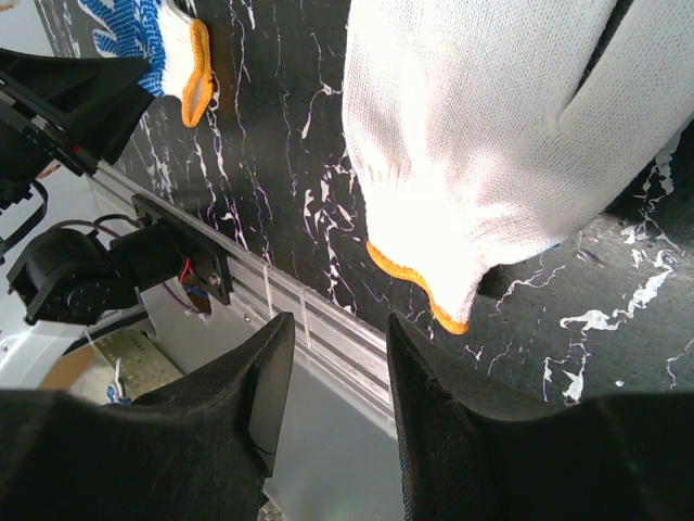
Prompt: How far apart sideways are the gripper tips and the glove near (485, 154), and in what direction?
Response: Roughly 5.8 cm to the right for the glove near (485, 154).

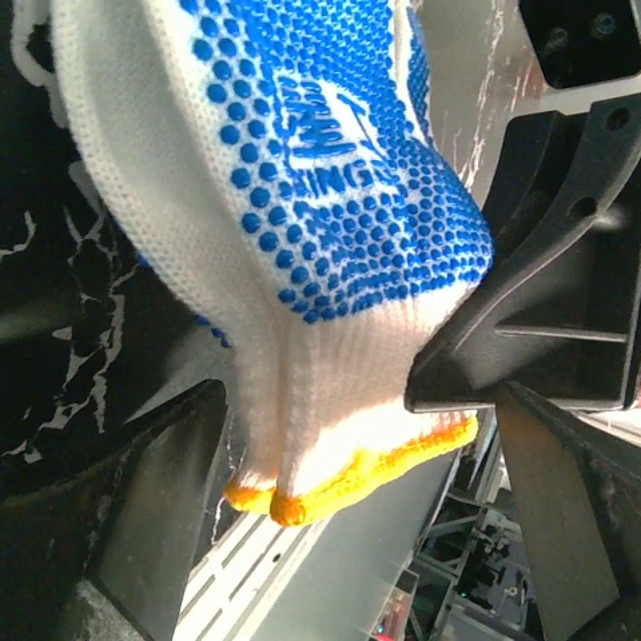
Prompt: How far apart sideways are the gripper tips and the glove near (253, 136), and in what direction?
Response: Roughly 1.9 cm to the left for the glove near (253, 136).

